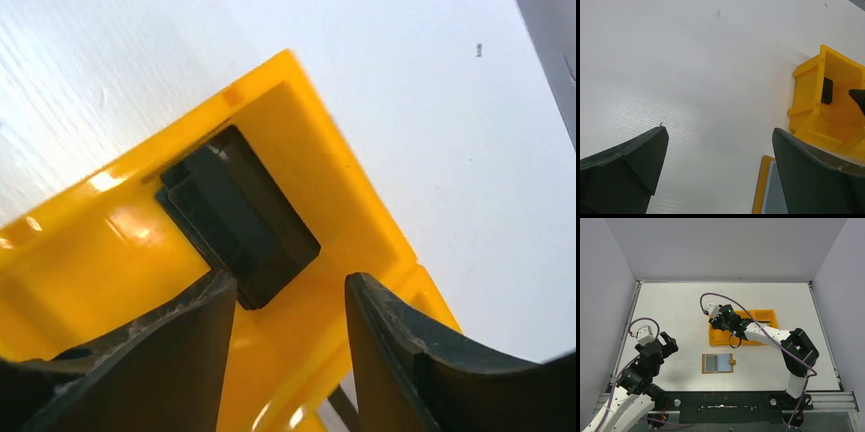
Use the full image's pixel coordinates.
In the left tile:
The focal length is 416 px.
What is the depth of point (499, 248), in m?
0.35
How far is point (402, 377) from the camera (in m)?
0.07
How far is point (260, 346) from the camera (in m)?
0.23
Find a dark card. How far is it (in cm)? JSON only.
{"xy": [239, 216], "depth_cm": 23.4}
